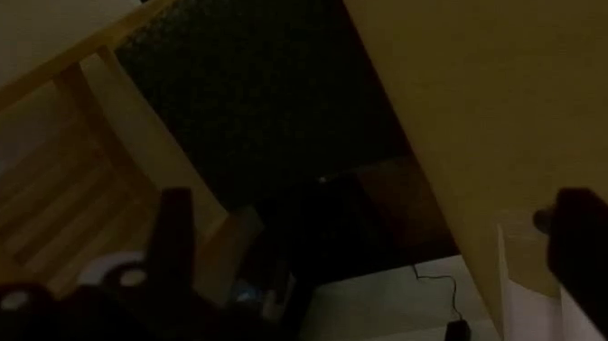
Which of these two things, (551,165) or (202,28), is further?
(202,28)

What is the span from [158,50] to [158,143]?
7.83 inches

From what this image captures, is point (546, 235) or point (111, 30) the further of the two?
point (111, 30)

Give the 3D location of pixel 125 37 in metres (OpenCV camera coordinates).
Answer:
(-0.340, -0.253, 1.228)

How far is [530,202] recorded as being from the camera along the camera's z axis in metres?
0.75

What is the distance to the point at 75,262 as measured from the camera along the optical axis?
105.7 centimetres

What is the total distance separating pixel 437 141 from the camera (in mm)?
744

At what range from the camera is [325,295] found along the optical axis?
5.394 ft

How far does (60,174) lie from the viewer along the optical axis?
3.561ft

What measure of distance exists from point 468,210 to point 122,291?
0.70m

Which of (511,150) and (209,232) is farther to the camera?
(209,232)

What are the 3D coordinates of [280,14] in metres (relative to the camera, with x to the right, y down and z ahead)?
(-0.037, -0.241, 1.018)

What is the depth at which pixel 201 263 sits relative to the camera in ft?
4.00

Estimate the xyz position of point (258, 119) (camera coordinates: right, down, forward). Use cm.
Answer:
(-7.9, -8.8, 113.7)

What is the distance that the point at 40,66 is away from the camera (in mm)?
1072

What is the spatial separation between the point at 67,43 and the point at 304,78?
1.666 ft

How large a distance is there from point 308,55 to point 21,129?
18.92 inches

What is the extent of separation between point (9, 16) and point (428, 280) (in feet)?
3.44

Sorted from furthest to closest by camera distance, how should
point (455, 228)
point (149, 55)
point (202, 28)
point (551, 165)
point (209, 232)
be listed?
point (209, 232) > point (149, 55) > point (202, 28) > point (455, 228) > point (551, 165)

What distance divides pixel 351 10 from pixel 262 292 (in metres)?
0.88

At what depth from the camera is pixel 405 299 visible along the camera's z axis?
5.001 ft

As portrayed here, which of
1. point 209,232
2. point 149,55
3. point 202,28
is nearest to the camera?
point 202,28

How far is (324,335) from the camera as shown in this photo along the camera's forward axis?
151.4cm
